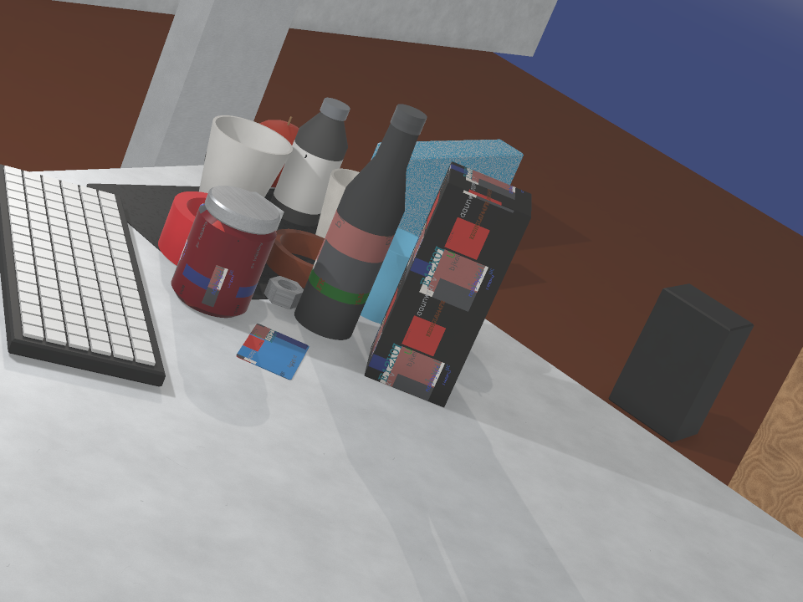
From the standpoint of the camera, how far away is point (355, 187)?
162.4cm

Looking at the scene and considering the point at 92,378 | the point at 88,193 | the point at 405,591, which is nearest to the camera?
the point at 405,591

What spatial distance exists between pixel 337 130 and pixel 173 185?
0.186 m

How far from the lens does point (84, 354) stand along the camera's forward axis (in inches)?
55.73

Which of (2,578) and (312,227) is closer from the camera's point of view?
(2,578)

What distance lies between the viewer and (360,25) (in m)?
6.258

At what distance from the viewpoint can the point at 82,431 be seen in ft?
4.381

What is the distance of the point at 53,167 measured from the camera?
407.5 cm

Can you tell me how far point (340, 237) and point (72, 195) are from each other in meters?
0.272

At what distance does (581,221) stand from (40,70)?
1.699 metres

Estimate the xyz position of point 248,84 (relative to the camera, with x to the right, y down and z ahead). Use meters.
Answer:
(-0.344, -0.487, 3.919)

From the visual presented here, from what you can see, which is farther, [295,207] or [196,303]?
[295,207]

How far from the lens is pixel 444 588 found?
1336mm

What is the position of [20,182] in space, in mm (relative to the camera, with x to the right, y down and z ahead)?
(-365, -113, 1667)

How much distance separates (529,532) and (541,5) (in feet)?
18.562

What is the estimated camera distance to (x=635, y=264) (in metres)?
5.146

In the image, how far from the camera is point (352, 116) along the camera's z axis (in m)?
5.370
